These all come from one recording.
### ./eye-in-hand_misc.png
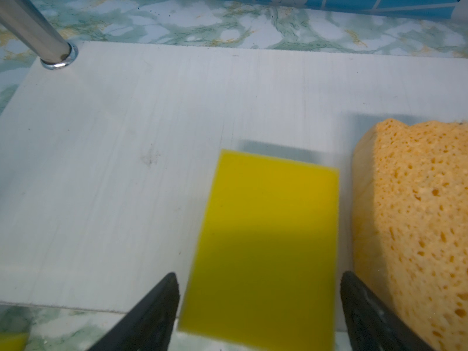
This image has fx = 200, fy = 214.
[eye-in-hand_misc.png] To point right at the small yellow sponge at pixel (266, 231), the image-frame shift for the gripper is up.
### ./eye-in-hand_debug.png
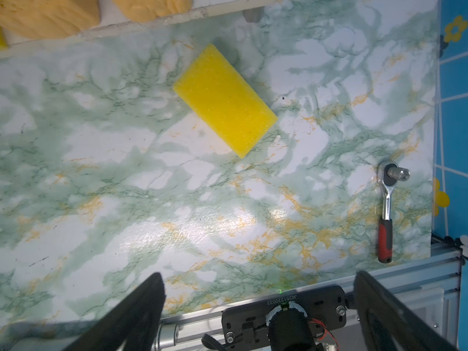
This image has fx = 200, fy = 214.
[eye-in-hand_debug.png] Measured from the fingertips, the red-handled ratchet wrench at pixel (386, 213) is 28 cm away.
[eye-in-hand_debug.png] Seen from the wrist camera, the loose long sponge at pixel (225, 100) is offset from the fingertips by 4 cm left.
